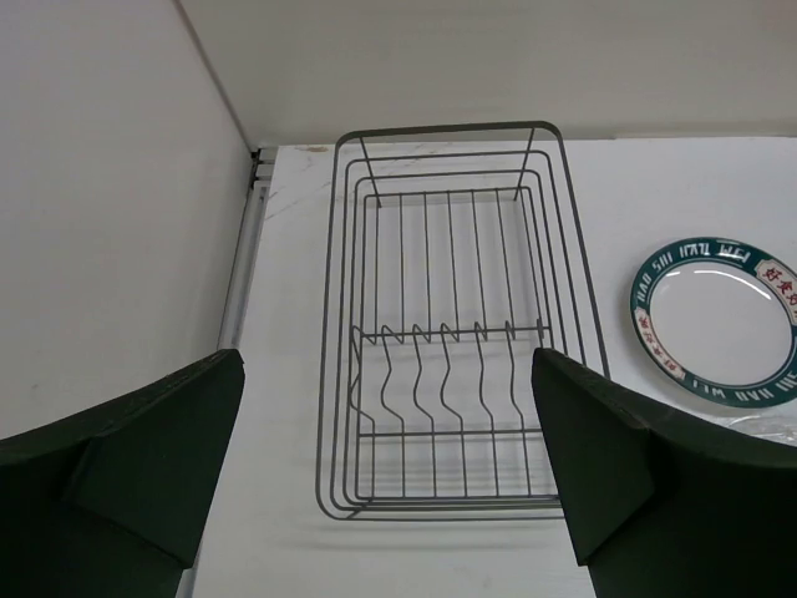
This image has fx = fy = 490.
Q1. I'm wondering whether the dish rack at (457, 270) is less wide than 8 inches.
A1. nope

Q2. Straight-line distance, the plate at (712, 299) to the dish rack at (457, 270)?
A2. approx. 11.5 inches

